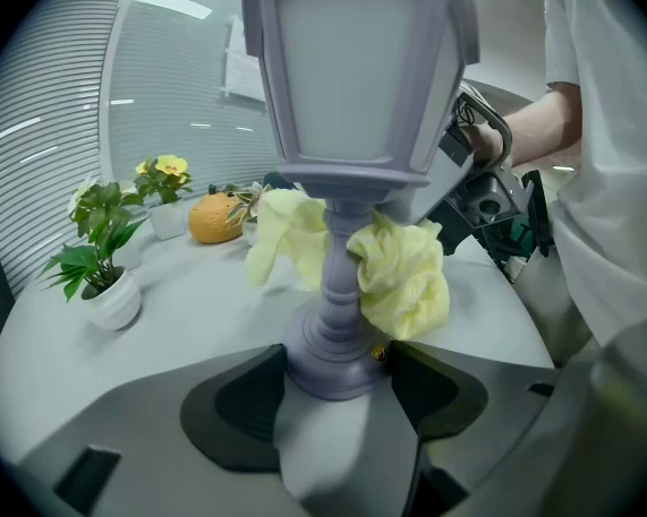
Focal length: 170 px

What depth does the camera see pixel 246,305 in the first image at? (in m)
0.144 meters
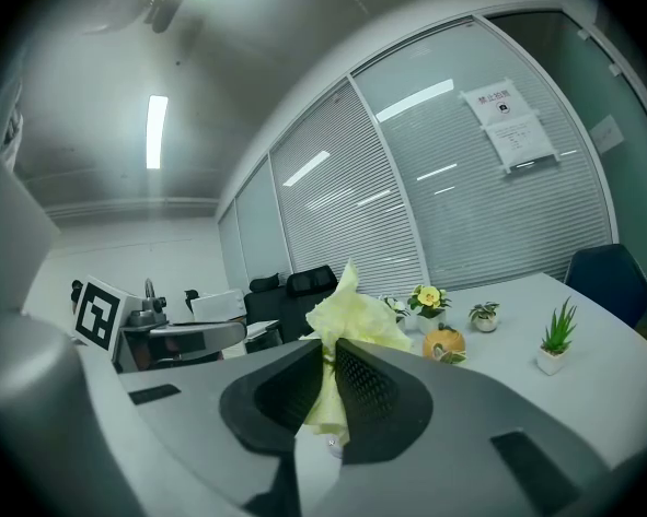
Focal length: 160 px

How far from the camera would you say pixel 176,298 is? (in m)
2.423 meters
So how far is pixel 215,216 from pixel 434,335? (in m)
4.092 meters
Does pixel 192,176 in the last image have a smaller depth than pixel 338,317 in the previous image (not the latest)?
No
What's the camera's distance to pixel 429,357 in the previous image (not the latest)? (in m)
0.060 meters
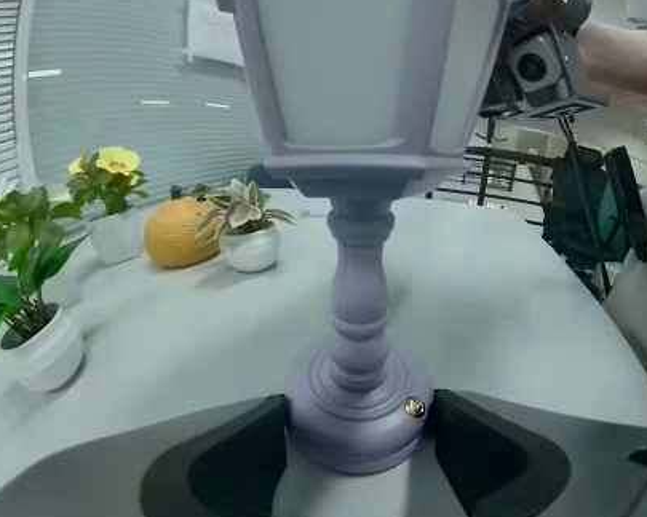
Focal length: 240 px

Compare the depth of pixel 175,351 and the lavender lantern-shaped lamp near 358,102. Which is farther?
Pixel 175,351
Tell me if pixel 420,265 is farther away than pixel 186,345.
Yes
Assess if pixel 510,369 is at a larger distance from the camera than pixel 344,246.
Yes
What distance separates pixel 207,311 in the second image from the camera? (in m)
1.239 meters
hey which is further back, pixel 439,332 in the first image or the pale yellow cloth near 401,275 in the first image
Pixel 439,332 in the first image
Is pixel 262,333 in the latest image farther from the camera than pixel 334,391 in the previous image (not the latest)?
Yes
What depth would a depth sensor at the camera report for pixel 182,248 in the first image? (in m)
0.243 meters
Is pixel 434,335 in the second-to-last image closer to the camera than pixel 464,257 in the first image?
No
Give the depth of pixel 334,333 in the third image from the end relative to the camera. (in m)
0.082 meters
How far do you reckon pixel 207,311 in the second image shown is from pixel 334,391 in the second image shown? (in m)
1.571 meters
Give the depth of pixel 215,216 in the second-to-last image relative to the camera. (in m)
3.229 meters
